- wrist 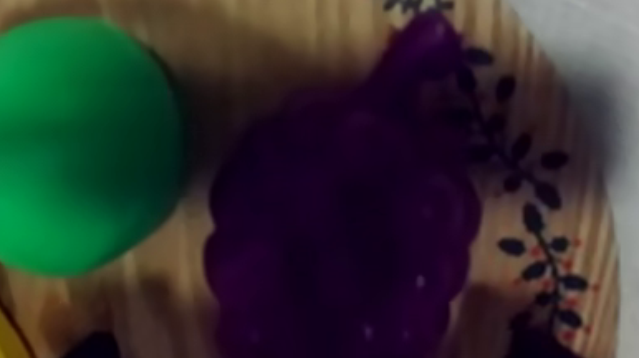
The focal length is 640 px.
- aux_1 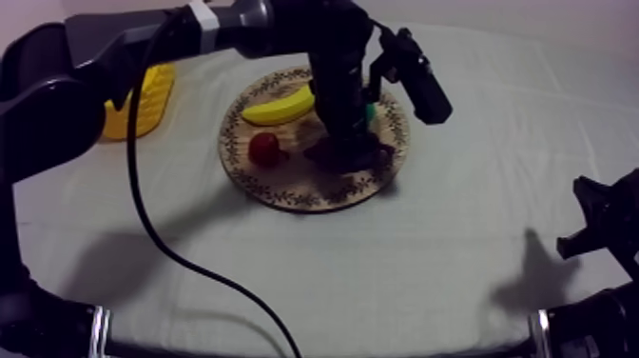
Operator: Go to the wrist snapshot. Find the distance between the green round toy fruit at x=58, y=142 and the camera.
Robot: About 143mm
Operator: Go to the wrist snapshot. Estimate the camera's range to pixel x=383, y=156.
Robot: About 156mm
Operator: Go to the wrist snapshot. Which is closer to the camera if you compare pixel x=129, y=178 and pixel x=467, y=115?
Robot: Pixel x=129, y=178
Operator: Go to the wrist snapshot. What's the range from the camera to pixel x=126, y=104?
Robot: About 151mm
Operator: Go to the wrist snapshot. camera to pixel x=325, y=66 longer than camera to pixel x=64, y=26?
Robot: Yes
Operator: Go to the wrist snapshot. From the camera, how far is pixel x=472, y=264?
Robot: About 187mm
